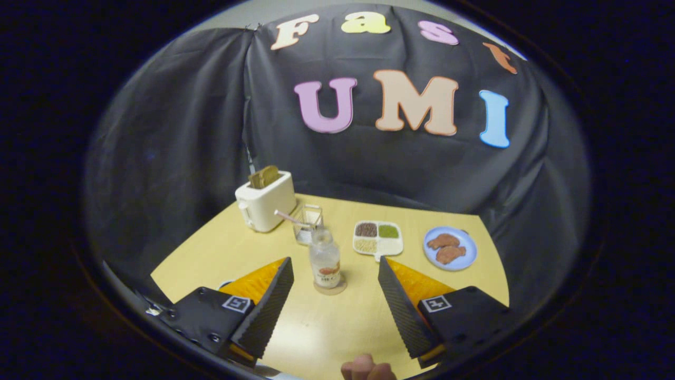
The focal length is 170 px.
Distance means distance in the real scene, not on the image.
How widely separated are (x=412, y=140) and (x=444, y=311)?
0.69 metres

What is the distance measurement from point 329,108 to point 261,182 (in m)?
0.45

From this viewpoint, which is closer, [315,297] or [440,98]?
[315,297]

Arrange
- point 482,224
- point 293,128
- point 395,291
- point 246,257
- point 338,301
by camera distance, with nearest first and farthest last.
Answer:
point 395,291, point 338,301, point 246,257, point 482,224, point 293,128

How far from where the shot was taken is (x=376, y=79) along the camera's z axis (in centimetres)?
52.0

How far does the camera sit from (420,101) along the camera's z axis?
515mm

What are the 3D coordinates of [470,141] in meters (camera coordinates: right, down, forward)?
(0.516, -0.255, 0.518)

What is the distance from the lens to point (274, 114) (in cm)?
76.1

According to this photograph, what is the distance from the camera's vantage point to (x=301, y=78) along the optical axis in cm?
60.1

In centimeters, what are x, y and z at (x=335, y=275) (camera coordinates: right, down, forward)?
(-1.3, 18.8, 32.4)

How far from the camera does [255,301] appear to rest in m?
0.07

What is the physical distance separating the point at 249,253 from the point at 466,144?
3.020 feet

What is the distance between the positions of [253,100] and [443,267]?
47.91 inches

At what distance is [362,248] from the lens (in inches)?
18.52

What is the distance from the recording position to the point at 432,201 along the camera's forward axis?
73.4 centimetres

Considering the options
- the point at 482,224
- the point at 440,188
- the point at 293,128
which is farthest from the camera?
the point at 293,128

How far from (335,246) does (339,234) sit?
0.834ft

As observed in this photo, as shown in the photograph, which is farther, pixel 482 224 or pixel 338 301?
pixel 482 224

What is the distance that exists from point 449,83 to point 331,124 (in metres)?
0.55

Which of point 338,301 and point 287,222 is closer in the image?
point 338,301

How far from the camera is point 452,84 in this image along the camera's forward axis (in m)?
0.42

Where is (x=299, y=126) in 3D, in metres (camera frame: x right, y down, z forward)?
(-0.209, -0.389, 0.764)

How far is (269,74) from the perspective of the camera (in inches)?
24.29
